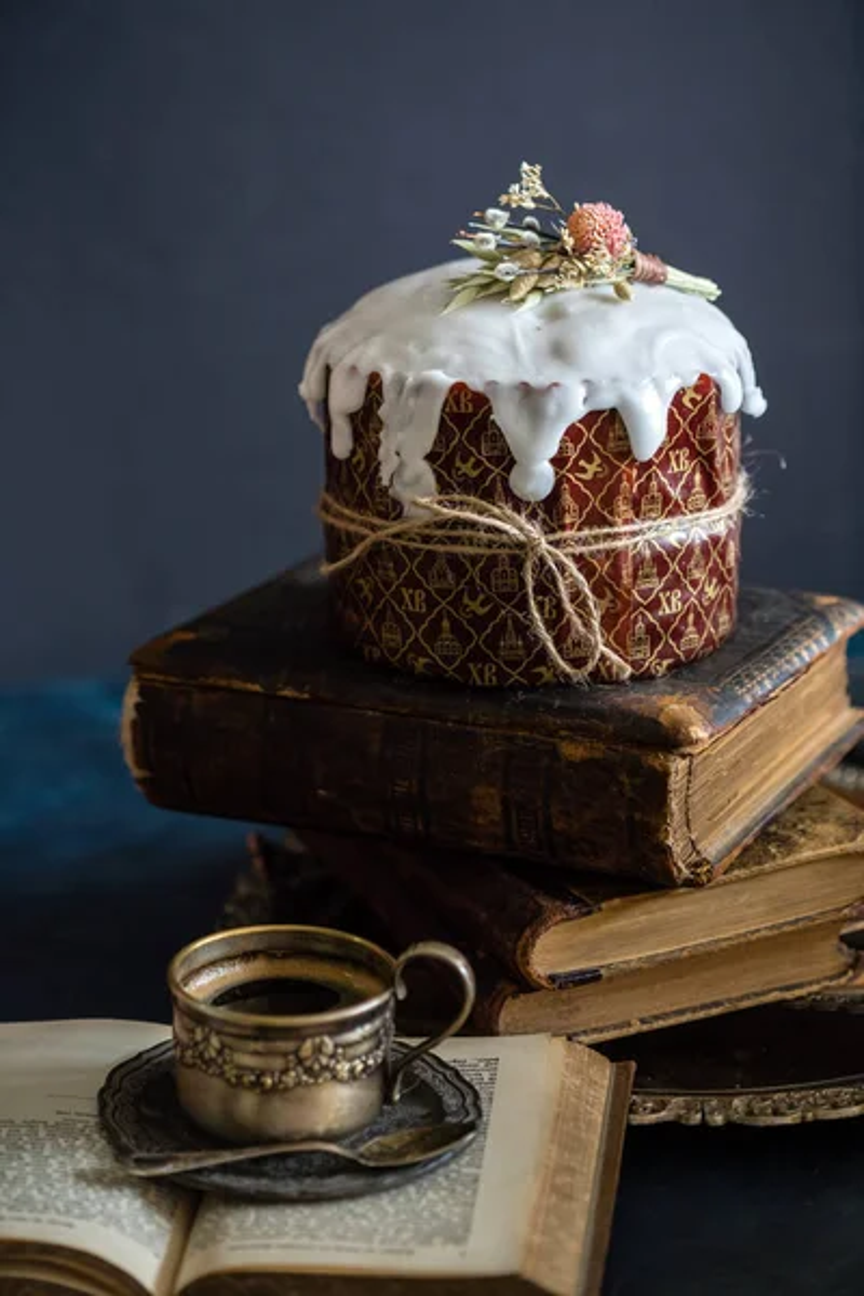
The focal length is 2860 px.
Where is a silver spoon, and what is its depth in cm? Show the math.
Location: (366, 1152)
Edges: (124, 1165), (474, 1135)
Apparent span = sqrt((474 - 124)^2 + (1165 - 1135)^2) = 351 px
True span: about 10.2 cm
Distance from the camera = focal length * true span / apparent span = 2860 * 10.2 / 351 = 83.1 cm
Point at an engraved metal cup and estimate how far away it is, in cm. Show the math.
Location: (297, 1044)
Edges: (176, 1055), (474, 992)
Apparent span = sqrt((474 - 176)^2 + (1055 - 992)^2) = 305 px
True span: about 8.9 cm
Distance from the camera = focal length * true span / apparent span = 2860 * 8.9 / 305 = 83.5 cm
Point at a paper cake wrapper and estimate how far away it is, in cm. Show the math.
Location: (584, 493)
Edges: (333, 575), (735, 519)
Apparent span = sqrt((735 - 333)^2 + (575 - 519)^2) = 406 px
True span: about 13.7 cm
Distance from the camera = focal length * true span / apparent span = 2860 * 13.7 / 406 = 96.5 cm
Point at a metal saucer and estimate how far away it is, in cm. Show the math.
Location: (277, 1176)
Edges: (104, 1128), (480, 1137)
Apparent span = sqrt((480 - 104)^2 + (1137 - 1128)^2) = 376 px
True span: about 11.2 cm
Distance from the camera = focal length * true span / apparent span = 2860 * 11.2 / 376 = 85.2 cm
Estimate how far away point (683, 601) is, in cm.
98.0
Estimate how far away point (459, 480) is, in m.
0.952
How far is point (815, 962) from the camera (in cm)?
99.1
